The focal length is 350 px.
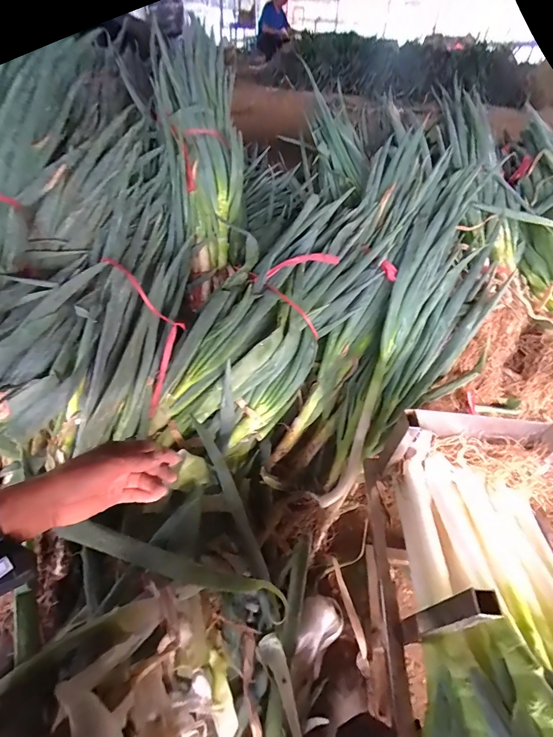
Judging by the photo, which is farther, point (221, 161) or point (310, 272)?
point (221, 161)

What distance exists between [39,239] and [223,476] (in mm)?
679

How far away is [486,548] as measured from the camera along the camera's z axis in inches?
22.22

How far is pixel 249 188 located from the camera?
42.38 inches

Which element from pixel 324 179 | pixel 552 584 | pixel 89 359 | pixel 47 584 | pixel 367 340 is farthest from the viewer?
pixel 324 179

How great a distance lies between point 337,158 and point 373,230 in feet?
1.02

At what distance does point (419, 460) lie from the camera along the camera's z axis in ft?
2.11

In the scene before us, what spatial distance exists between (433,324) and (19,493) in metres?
0.88

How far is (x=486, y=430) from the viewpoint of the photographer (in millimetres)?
645

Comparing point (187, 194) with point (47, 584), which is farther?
point (187, 194)

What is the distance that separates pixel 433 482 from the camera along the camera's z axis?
63.4 cm

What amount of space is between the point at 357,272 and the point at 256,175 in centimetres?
57.6

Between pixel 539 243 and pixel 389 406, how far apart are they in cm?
67.7

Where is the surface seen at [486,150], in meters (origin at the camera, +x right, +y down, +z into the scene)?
(0.626, -0.651, 1.048)

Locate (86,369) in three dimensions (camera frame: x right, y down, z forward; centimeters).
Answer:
(-42.1, 0.2, 78.0)

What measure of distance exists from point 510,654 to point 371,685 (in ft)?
1.04

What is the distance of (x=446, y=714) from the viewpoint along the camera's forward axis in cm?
40.7

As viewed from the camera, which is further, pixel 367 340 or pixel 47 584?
pixel 367 340

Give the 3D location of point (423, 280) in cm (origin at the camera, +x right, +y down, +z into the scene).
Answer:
(36.8, -22.0, 87.7)

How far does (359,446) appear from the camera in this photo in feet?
2.60

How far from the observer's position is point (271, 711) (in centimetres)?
52.4

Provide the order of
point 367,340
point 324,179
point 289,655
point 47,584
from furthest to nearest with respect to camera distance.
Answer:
point 324,179 > point 367,340 > point 47,584 > point 289,655

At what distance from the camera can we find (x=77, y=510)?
400 mm
